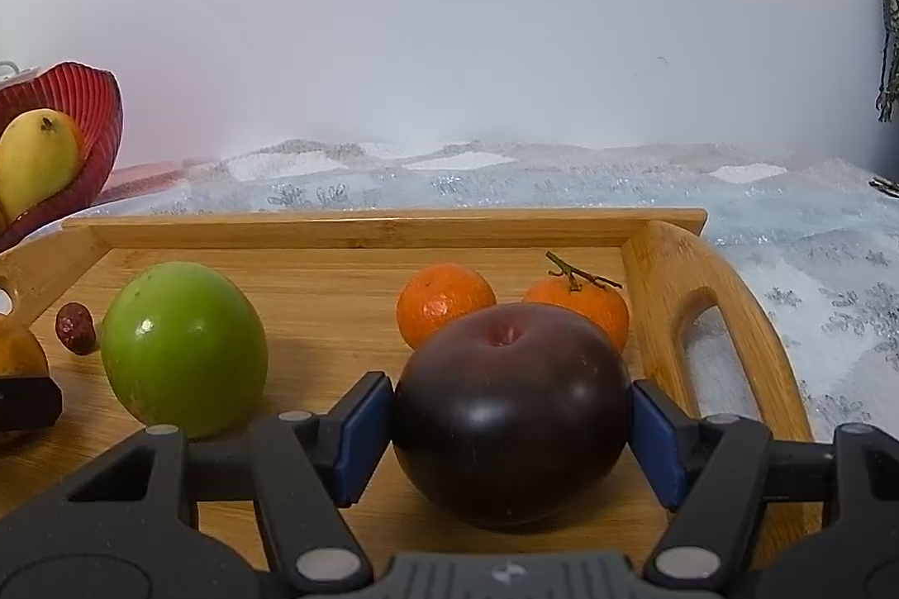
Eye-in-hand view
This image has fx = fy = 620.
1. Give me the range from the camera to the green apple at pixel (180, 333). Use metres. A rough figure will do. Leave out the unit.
0.16
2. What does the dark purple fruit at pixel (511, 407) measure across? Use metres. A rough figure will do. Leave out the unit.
0.05
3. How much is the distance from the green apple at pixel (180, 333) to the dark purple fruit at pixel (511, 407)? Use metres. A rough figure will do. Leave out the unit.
0.11
